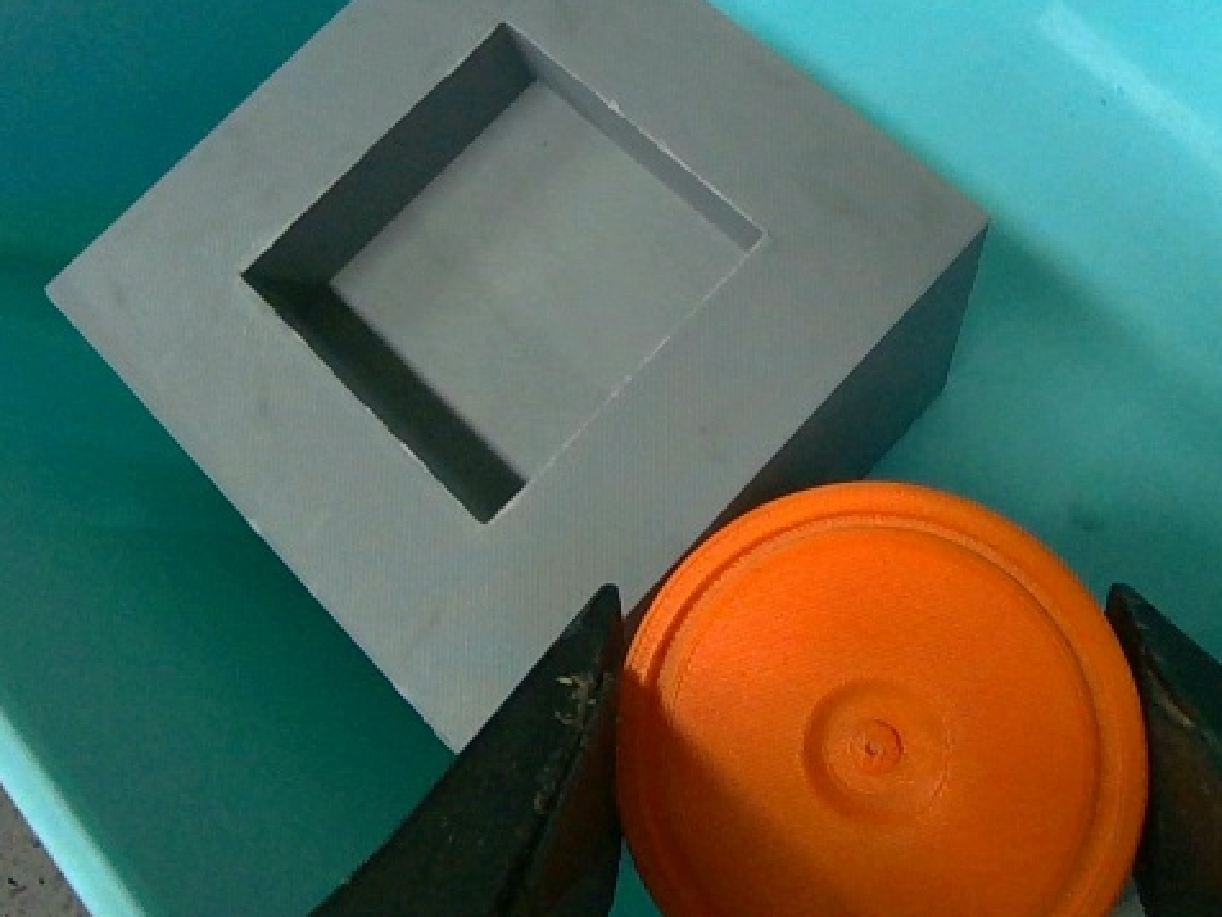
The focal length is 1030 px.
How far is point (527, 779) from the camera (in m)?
0.071
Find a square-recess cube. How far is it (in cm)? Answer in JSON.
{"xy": [537, 281], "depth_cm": 14.3}
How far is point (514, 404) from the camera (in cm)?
13.8
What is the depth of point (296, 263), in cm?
13.8
